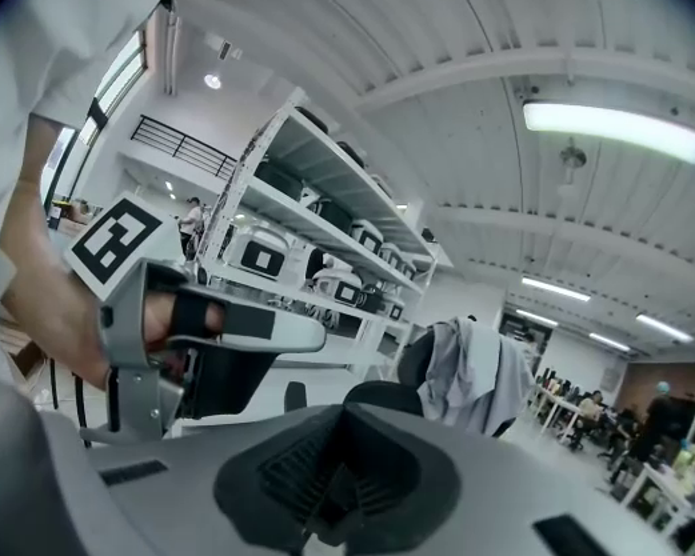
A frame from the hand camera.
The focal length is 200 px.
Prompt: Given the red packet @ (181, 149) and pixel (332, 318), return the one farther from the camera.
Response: not in view

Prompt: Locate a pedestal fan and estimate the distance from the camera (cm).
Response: no pedestal fan in this image

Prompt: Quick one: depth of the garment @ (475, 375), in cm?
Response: 24

